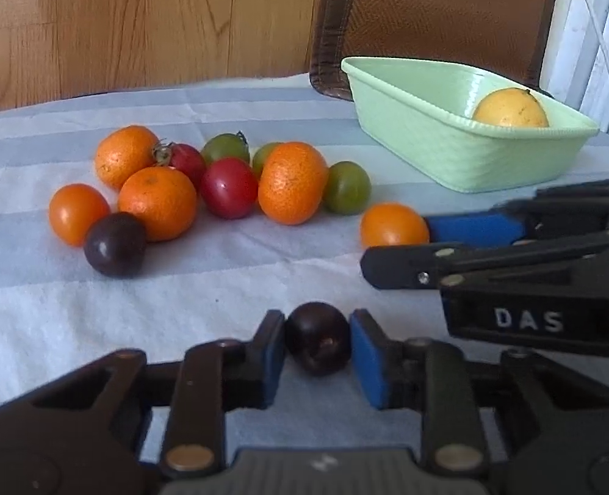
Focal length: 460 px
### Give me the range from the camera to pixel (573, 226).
17.2 centimeters

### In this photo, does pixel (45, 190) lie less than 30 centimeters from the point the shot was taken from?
yes

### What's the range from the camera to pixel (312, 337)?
14.4 centimeters

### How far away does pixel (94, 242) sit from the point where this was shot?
17.6 centimeters

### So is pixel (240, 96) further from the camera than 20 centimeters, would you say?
yes

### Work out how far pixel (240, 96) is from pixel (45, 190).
23.3 centimeters

